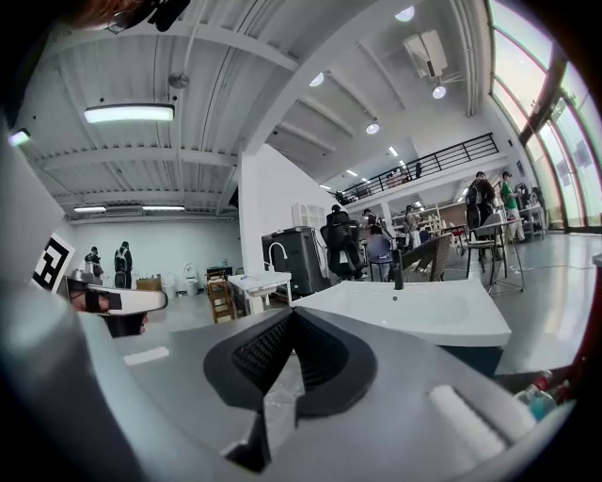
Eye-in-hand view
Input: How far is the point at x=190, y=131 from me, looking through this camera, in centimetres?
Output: approx. 152.9 centimetres
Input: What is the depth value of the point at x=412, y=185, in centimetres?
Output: approx. 447.3 centimetres
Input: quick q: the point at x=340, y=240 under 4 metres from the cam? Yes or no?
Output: yes
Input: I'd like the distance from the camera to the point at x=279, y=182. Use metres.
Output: approx. 3.388 metres
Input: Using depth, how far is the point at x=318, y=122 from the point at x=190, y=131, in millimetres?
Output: approx. 5610 millimetres
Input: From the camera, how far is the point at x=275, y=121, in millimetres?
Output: approx. 1495 millimetres
